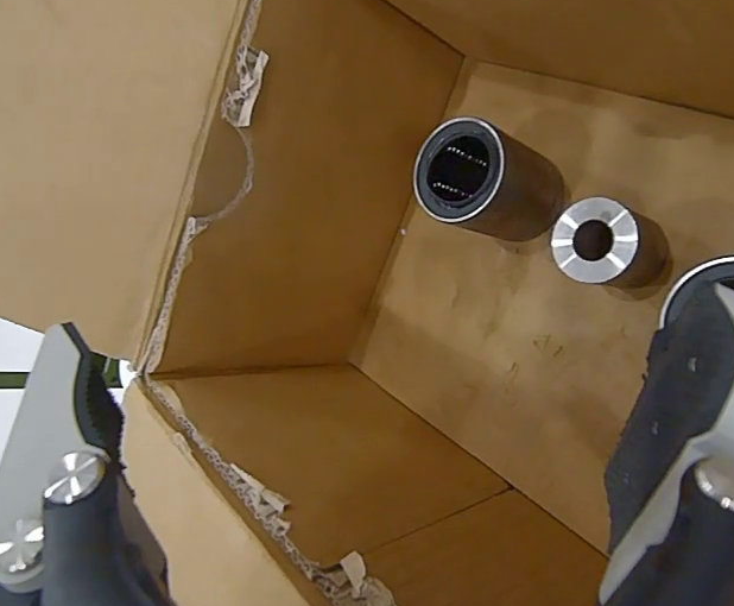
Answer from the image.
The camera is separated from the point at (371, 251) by 36.4 cm.
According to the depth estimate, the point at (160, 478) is 26.5 cm from the camera.
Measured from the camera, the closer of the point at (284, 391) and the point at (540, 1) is the point at (540, 1).
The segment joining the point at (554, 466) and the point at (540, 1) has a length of 22.4 cm.
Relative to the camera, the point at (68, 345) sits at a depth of 10.8 cm.
